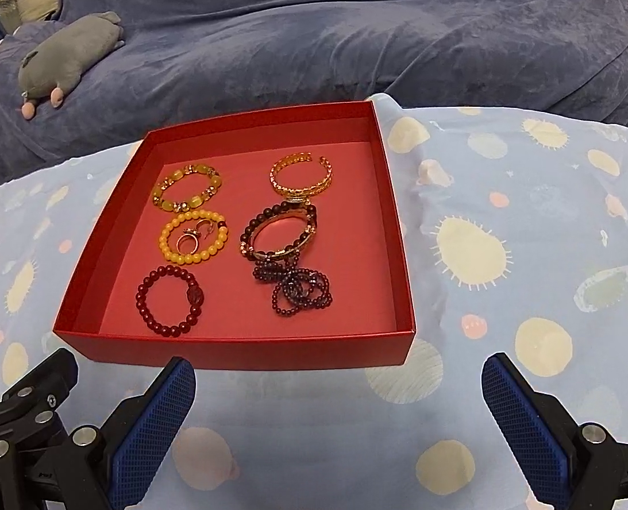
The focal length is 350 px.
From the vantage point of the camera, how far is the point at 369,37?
0.699 m

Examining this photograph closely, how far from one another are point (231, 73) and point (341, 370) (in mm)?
741

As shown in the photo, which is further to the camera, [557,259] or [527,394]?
[557,259]

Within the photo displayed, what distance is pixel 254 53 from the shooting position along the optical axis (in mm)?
722

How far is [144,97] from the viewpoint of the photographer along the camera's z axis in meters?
0.757

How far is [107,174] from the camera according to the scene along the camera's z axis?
1.273 feet

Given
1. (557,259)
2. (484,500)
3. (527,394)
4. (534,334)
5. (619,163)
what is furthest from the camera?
(619,163)

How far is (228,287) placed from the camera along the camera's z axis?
262 millimetres

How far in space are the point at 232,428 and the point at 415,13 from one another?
3.359ft

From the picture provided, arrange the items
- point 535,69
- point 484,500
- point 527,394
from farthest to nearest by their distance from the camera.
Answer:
point 535,69 → point 484,500 → point 527,394

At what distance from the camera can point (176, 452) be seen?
190mm

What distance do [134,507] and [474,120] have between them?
48.9 cm

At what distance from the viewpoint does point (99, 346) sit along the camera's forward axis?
20.5 centimetres

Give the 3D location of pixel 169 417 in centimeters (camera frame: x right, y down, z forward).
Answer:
(-4.4, 4.8, 9.3)

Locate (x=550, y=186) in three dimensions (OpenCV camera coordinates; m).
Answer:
(0.231, -0.069, 0.291)

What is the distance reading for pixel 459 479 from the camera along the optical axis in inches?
6.33

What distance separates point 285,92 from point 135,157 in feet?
1.740

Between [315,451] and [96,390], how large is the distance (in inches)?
6.68

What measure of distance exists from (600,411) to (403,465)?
14.1cm

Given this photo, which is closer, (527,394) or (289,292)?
(527,394)

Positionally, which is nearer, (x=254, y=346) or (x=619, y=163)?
(x=254, y=346)

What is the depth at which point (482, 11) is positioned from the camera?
74.9 cm

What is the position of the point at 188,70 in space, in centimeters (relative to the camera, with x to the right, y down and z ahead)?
(-30.9, -44.2, 73.8)
